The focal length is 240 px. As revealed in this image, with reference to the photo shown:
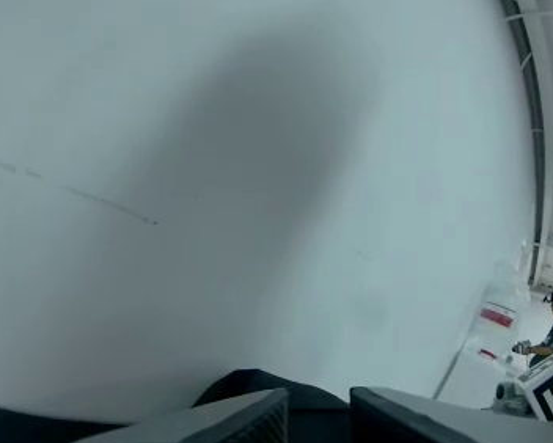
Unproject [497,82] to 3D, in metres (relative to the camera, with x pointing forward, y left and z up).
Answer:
(0.735, -0.906, 0.679)

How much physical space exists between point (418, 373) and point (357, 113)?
3.009ft

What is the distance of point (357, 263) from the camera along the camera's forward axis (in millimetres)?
427

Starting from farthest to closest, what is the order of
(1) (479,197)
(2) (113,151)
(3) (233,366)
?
(1) (479,197)
(3) (233,366)
(2) (113,151)

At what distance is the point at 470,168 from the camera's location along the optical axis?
2.119ft

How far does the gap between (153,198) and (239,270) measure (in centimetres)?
13.9

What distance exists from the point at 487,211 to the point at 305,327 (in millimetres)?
997

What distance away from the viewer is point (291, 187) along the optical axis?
13.58 inches

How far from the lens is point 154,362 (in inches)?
10.49

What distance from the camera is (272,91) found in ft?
1.04

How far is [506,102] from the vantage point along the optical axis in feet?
2.71

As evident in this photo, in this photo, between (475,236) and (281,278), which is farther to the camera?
(475,236)

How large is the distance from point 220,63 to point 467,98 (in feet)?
2.46

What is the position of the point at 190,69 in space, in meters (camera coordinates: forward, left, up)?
(0.265, 0.102, 0.179)

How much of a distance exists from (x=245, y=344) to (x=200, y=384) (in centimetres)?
9.1

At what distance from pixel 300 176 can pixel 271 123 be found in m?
0.09

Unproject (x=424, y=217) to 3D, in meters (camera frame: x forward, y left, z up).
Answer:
(0.529, -0.368, 0.023)

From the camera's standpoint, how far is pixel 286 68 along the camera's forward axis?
1.050ft

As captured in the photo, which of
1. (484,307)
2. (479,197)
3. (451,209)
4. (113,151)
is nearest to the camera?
(113,151)

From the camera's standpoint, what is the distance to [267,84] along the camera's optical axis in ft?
1.02

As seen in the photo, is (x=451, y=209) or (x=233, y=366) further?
(x=451, y=209)

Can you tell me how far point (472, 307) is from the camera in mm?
915

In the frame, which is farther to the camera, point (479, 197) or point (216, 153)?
point (479, 197)
